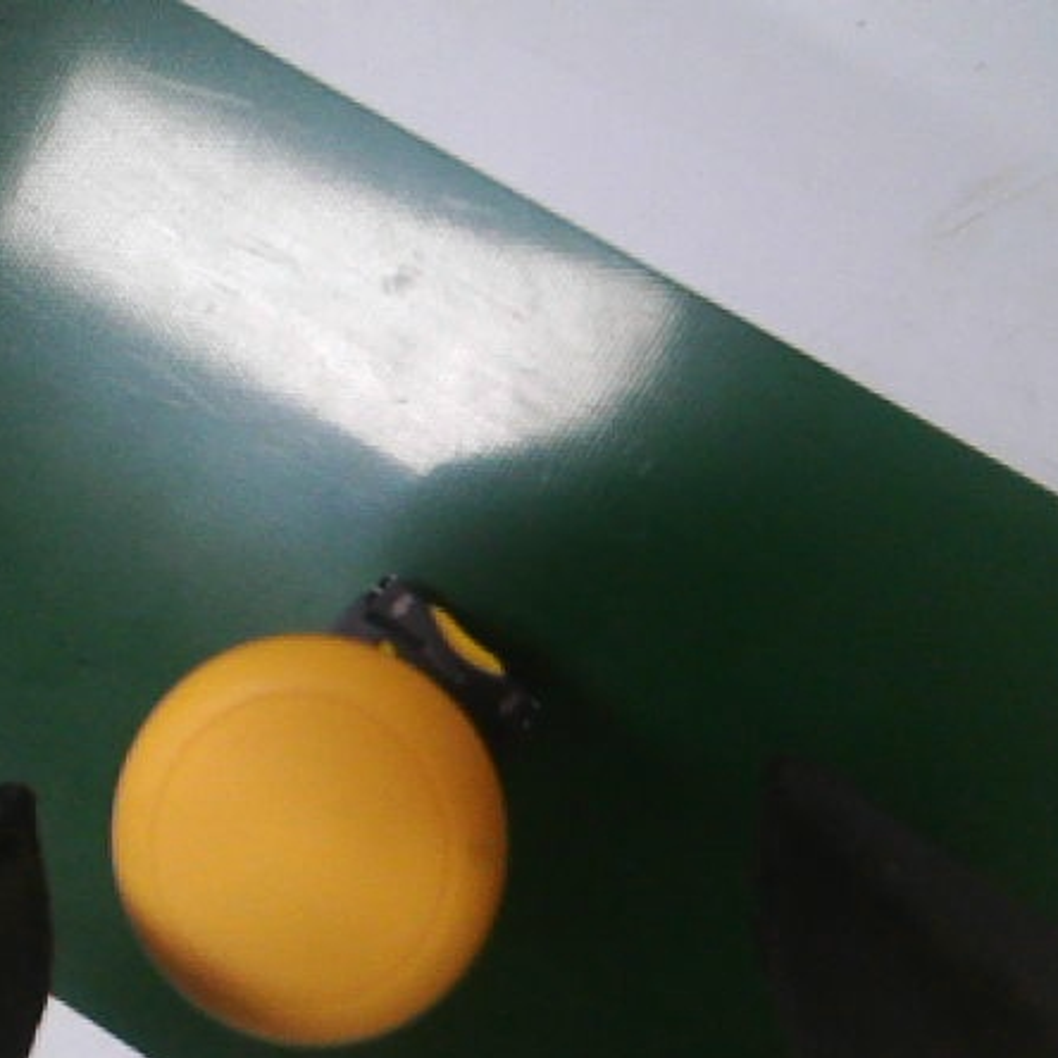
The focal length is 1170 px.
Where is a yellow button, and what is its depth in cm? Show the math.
Position in the image: (310, 844)
Endpoints: (166, 695), (454, 983)
Apparent span = sqrt((454 - 166)^2 + (983 - 695)^2) = 407 px
Real span: about 3.7 cm
Depth = focal length * real span / apparent span = 1170 * 3.7 / 407 = 10.6 cm
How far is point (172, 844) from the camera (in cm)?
10.6
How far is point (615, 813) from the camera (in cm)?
17.9
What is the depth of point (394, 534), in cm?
18.3
